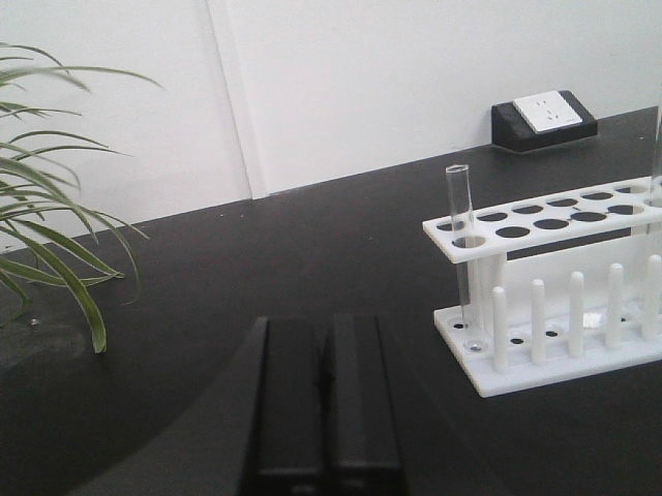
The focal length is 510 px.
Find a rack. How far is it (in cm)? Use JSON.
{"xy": [559, 300], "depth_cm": 39.1}
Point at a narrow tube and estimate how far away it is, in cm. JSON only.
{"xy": [460, 198], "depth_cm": 35.6}
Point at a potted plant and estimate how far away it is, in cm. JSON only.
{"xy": [52, 238], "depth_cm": 53.4}
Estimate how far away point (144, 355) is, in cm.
46.8
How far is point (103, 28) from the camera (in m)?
0.731
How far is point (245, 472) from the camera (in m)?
0.067
